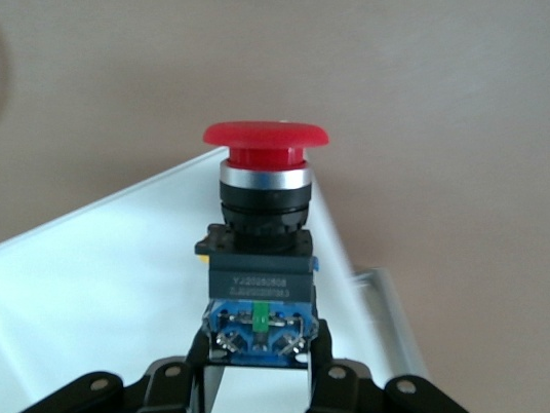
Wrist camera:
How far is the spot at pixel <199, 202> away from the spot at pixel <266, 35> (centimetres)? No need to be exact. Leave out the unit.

19

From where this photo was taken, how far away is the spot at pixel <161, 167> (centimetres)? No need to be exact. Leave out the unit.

40

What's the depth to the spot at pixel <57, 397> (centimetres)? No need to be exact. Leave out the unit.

11

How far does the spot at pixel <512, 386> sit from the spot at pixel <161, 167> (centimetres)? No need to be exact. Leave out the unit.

42

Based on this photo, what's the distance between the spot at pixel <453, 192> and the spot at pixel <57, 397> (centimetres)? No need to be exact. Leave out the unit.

35

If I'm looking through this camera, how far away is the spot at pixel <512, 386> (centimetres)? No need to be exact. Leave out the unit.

40

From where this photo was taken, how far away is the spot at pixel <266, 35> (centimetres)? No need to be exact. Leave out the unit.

36

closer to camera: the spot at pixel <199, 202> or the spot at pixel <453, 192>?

spot at pixel <199, 202>

